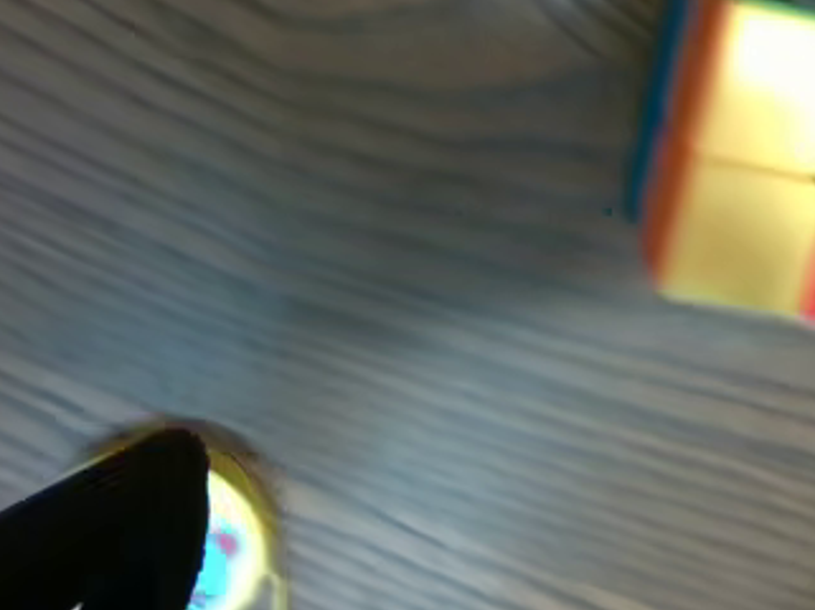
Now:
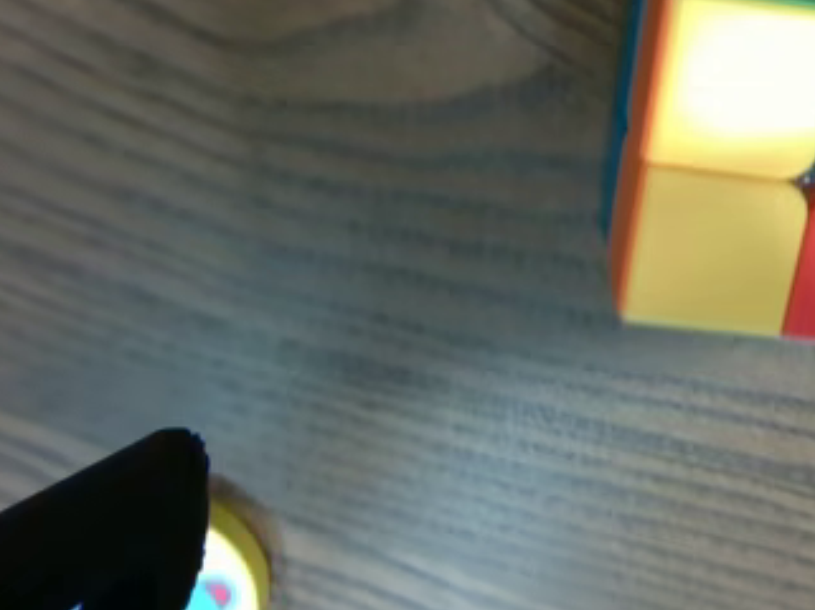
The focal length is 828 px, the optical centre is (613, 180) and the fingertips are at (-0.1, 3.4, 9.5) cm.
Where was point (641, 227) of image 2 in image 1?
[680, 209]
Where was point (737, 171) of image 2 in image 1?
[770, 166]
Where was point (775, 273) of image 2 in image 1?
[797, 260]
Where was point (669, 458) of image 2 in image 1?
[659, 432]
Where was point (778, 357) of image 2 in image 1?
[769, 343]
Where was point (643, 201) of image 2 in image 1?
[684, 186]
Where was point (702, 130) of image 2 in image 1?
[744, 127]
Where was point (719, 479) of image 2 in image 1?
[704, 454]
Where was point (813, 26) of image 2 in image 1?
out of view
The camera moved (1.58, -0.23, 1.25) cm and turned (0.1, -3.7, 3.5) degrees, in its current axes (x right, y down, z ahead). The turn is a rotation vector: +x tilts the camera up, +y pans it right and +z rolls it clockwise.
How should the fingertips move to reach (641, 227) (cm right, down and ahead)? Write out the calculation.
Match in image 1: (680, 209)
Lens distortion: small
Corrected for the turn = (680, 209) rotated by (-0.1, 3.7, -3.5) degrees = (736, 205)
Disparity in x = 736 - 641 = 95 px
Pixels from centre = 736 - 613 = 123 px
Depth = (focal length × move right - pixels from centre × move ahead) / disparity = (828 × 1.58 - 123 × 1.25) / 95 = (1308.24 - 153.75) / 95 = 1154.49 / 95 = 12.2 cm
Right of the camera = (x - centre x) × depth / focal length = (641 - 613) × 12.2 / 828 = 0.4 cm
Down from the camera = (y - centre y) × depth / focal length = (227 - 180) × 12.2 / 828 = 0.7 cm
Offset = (right, down, depth) - fingertips = (0.4, 0.7, 12.2) - (-0.1, 3.4, 9.5) = (0.5, -2.7, 2.7) cm
Between the fingers? no
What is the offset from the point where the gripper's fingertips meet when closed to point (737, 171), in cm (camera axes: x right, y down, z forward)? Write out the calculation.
Match in image 1: (770, 166)
Lens distortion: small
Corrected for the turn = (770, 166) rotated by (-0.1, 3.7, -3.5) degrees = (825, 156)
Disparity in x = 825 - 737 = 88 px
Pixels from centre = 825 - 613 = 212 px
Depth = (focal length × move right - pixels from centre × move ahead) / disparity = (828 × 1.58 - 212 × 1.25) / 88 = (1308.24 - 265) / 88 = 1043.24 / 88 = 11.9 cm
Right of the camera = (x - centre x) × depth / focal length = (737 - 613) × 11.9 / 828 = 1.8 cm
Down from the camera = (y - centre y) × depth / focal length = (171 - 180) × 11.9 / 828 = -0.1 cm
Offset = (right, down, depth) - fingertips = (1.8, -0.1, 11.9) - (-0.1, 3.4, 9.5) = (1.9, -3.5, 2.4) cm
Between the fingers? no
